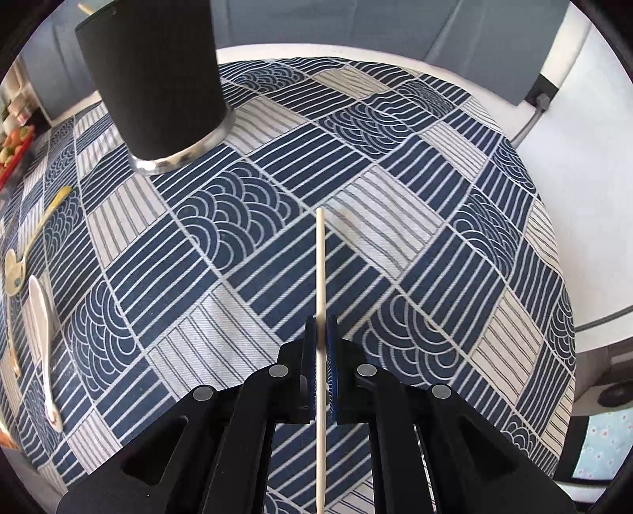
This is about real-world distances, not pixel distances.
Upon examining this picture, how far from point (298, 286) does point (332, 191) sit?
75 millimetres

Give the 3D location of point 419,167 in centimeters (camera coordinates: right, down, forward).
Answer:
(9.2, -8.4, 19.0)

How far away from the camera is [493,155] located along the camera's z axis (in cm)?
21.9

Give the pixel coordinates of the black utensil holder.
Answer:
(154, 75)

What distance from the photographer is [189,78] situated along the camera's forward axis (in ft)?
0.392

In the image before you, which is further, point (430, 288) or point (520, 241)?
point (520, 241)

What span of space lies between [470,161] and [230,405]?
0.284m

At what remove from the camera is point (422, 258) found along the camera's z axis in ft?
0.515

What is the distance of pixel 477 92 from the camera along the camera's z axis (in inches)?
12.15

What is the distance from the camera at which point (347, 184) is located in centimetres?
17.5

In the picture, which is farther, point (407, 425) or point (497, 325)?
point (497, 325)

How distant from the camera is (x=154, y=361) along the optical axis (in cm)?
11.8

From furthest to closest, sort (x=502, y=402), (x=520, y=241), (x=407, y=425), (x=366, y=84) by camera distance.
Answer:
(x=366, y=84) → (x=520, y=241) → (x=502, y=402) → (x=407, y=425)

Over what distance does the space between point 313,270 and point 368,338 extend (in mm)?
52

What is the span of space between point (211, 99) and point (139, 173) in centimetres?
9.4

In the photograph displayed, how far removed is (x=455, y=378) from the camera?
127 millimetres

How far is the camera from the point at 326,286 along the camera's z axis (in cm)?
14.5

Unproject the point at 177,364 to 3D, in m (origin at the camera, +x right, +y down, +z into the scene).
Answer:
(-0.083, 0.061, 0.120)
